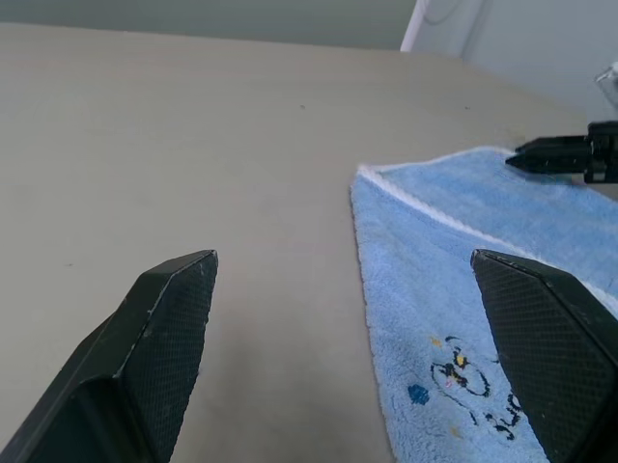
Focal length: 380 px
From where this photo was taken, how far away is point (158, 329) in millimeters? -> 67
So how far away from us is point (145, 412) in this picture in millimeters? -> 63
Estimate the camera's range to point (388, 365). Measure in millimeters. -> 173
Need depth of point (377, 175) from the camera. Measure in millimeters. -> 309
